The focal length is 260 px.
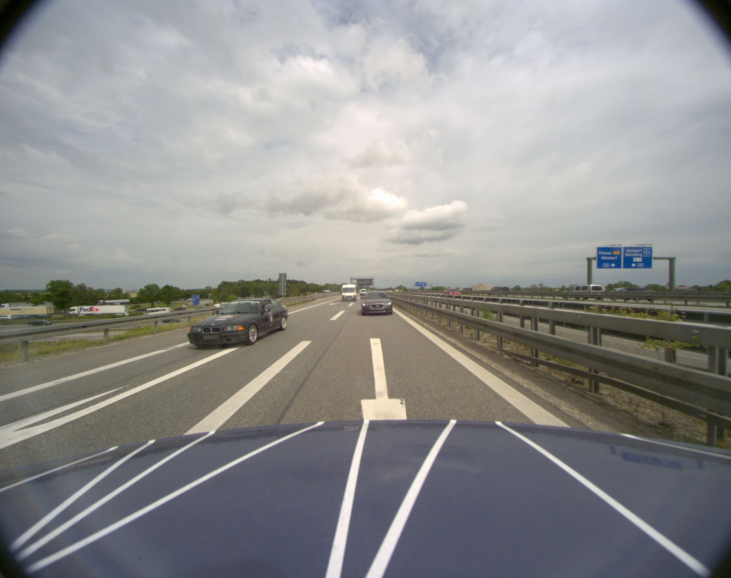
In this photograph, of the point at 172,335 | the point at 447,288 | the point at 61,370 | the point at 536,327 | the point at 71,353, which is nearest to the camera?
the point at 536,327

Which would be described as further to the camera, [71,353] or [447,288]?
[447,288]

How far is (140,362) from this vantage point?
645 centimetres

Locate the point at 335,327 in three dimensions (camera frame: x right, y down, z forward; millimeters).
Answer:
(-1406, 1592, 11605)

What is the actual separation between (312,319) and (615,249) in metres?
58.4

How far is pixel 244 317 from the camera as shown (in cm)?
803

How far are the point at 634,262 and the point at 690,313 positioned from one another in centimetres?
4527

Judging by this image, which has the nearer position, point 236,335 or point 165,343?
point 236,335

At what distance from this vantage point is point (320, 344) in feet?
26.2

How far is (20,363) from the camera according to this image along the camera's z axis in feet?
23.0

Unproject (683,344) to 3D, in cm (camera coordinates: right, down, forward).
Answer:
(526, 87, 426)

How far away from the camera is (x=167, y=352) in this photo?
24.5 ft

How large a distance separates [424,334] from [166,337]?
10221 mm

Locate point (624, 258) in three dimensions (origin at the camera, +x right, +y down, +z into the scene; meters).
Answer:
(46.86, -5.97, 46.65)

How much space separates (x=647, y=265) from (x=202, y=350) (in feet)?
225

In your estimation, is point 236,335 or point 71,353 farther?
point 71,353

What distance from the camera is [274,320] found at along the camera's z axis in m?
9.23

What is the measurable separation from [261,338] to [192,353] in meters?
1.81

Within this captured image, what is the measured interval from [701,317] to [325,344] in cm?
1824

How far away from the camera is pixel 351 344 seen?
25.7ft

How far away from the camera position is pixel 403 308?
22.0 metres

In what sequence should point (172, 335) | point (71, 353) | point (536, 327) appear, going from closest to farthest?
point (536, 327), point (71, 353), point (172, 335)

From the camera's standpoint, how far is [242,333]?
23.4 feet
